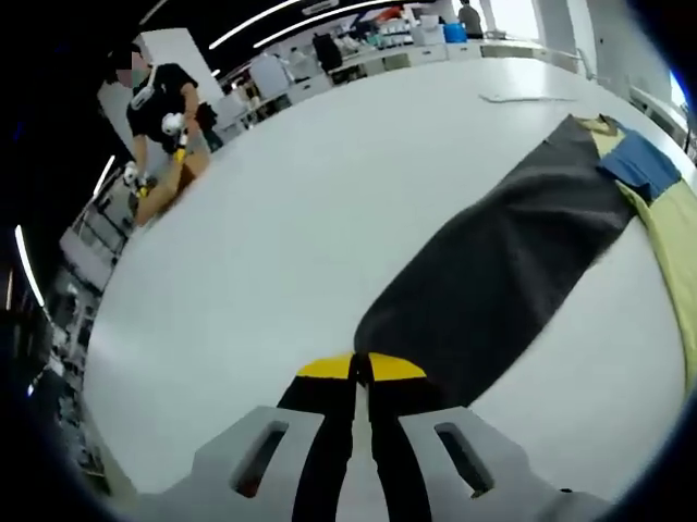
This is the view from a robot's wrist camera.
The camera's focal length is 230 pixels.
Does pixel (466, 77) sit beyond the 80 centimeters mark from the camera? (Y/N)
N
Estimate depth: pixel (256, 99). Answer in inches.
67.7 inches
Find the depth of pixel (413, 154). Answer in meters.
0.256 meters
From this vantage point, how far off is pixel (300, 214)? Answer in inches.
10.3 inches
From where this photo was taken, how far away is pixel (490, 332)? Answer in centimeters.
12.3 centimeters
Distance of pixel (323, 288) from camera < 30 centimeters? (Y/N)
Y
